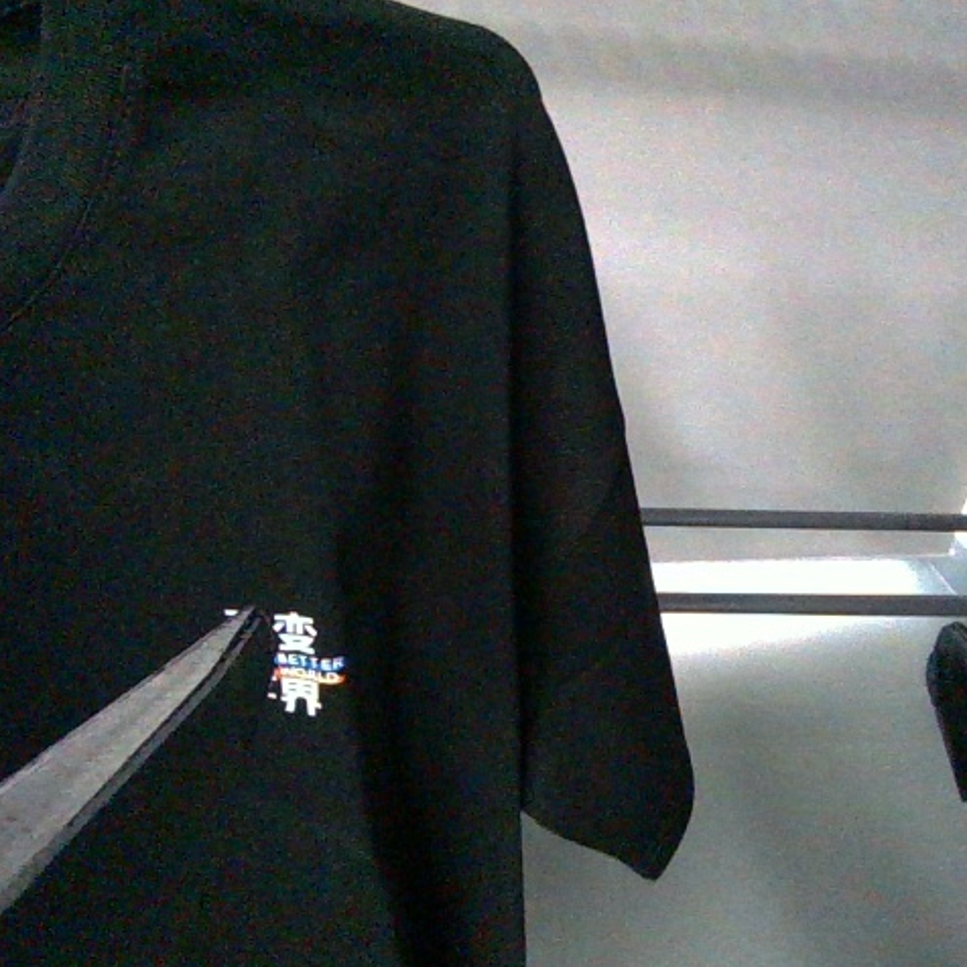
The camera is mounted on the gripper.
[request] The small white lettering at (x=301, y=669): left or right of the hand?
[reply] Left.
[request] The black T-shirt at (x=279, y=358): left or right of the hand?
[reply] Left.
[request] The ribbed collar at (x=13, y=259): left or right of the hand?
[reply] Left.
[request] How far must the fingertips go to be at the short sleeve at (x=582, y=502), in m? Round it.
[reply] About 0.21 m.
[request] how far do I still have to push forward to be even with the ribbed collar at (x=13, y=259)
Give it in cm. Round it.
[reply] About 15 cm.
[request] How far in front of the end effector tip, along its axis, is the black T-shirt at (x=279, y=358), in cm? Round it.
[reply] About 16 cm.
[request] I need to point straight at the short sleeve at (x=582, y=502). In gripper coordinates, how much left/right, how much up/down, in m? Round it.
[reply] Right by 0.01 m, then down by 0.09 m.
